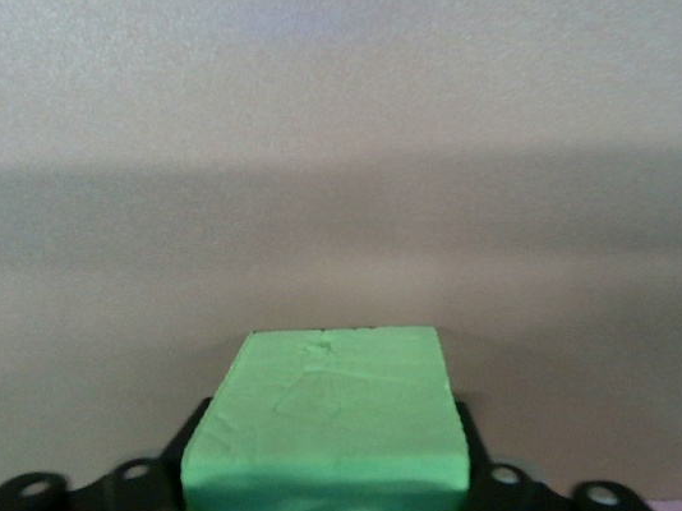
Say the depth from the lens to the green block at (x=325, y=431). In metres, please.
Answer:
About 0.111 metres.
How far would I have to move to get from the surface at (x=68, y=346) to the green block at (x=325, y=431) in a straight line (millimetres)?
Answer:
About 99 millimetres.
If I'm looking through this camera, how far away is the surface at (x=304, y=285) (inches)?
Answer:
About 5.9 inches.
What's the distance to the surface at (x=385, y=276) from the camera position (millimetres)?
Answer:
About 148 millimetres.
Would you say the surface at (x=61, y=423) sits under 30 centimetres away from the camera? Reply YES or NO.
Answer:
YES.
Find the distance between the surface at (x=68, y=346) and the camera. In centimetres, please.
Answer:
About 16.3 centimetres.
